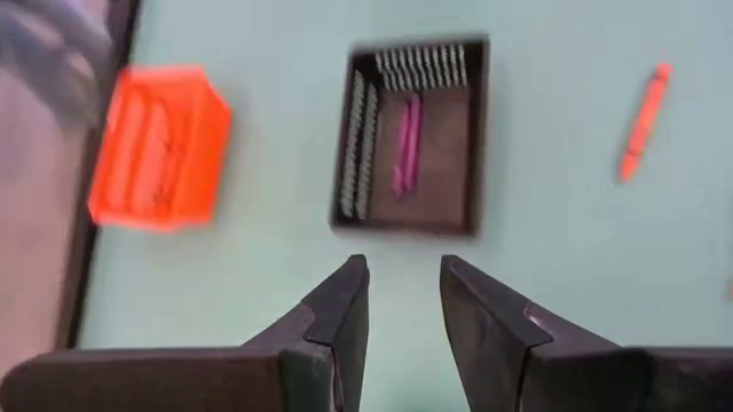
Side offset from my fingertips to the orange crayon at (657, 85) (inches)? 8.5in to the right
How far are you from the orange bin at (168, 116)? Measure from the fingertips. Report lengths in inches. Around 15.5in
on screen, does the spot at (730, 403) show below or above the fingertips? Below
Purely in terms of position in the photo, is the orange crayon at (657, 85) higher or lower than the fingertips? Higher
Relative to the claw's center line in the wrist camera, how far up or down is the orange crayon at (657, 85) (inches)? 1.9in up
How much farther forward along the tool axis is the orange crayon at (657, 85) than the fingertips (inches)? Around 8.3in
